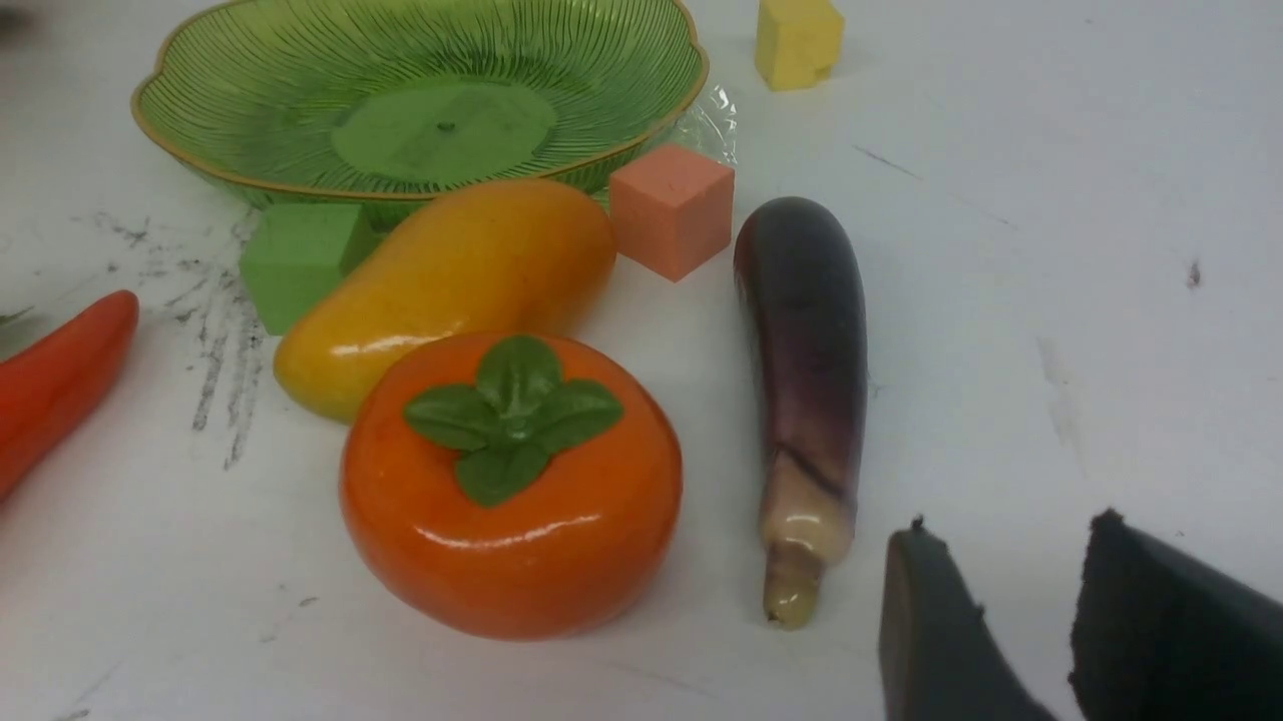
the eggplant seen at 799,283 est. width:
31 millimeters.
